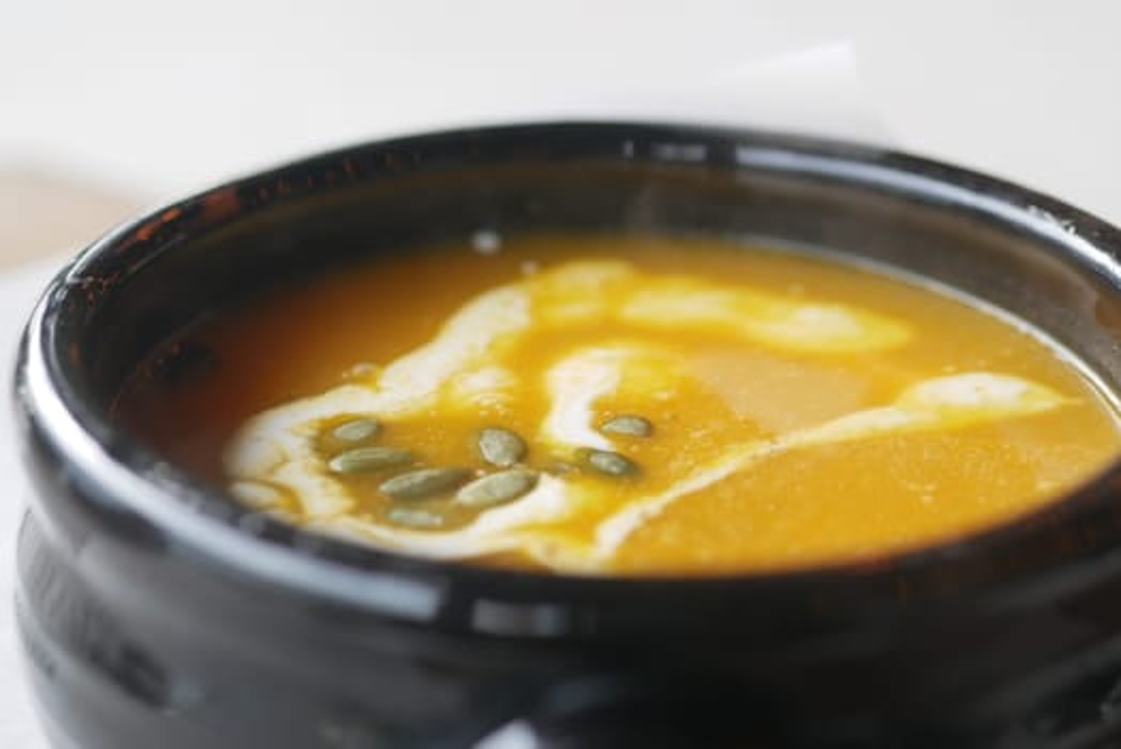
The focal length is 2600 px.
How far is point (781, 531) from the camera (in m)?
0.320
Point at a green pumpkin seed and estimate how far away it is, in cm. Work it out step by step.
Pixel: (424, 482)
Endpoints: (379, 488), (469, 474)
Size in the image = sqrt((469 - 379)^2 + (488 - 474)^2) = 91 px
Real size ≈ 1.1 cm
Distance = focal length * real size / size in the image = 2600 * 1.1 / 91 = 31.4 cm
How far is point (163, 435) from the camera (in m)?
0.351
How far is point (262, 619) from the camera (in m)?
0.279
